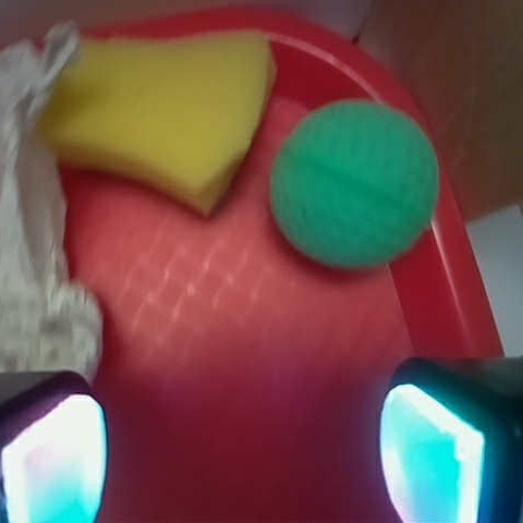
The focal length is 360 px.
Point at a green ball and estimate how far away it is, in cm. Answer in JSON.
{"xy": [354, 182], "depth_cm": 8.3}
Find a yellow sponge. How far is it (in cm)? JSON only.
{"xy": [163, 102], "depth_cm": 9.7}
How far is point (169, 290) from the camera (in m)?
0.105
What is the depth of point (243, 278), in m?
0.108
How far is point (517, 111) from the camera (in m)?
0.077
